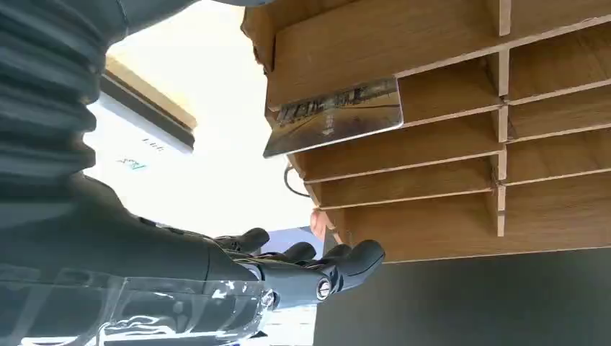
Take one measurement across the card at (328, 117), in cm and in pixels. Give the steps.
Actual size: about 5.5 cm
Edge pixels: (272, 131), (399, 100)
Size in the image = sqrt((399 - 272)^2 + (131 - 100)^2) = 131 px
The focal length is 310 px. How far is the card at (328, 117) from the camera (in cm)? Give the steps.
Distance = focal length * actual size / size in the image = 310 * 5.5 / 131 = 13.0 cm
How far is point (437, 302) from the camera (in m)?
0.264
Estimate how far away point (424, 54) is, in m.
0.129
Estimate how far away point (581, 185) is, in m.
0.198
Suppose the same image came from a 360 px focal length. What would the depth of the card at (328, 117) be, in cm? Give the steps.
Distance = focal length * actual size / size in the image = 360 * 5.5 / 131 = 15.1 cm
